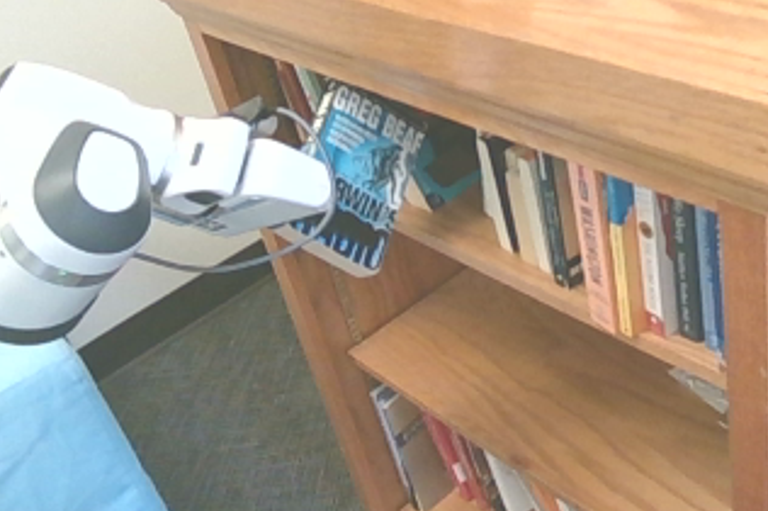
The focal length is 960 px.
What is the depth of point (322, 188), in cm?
79.8
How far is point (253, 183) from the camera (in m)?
0.77
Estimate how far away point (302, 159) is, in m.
0.79
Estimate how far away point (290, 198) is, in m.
0.78
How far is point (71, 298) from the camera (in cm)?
69.5
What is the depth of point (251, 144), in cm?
78.3
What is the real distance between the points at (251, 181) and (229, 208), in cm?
9.4
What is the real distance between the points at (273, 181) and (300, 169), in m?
0.03
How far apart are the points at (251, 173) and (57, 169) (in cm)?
15.2
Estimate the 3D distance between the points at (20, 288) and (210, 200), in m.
0.15
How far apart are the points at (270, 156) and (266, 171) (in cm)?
1.3
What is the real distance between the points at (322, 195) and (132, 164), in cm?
16.3
